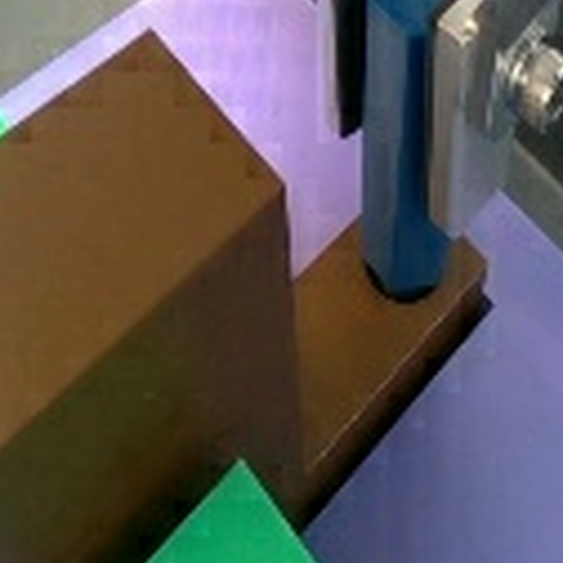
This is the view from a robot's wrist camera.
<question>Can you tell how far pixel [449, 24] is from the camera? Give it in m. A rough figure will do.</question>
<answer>approximately 0.11 m</answer>
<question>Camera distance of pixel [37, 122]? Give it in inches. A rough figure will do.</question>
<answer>approximately 4 in</answer>
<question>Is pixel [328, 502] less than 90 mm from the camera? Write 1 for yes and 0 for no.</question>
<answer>0</answer>
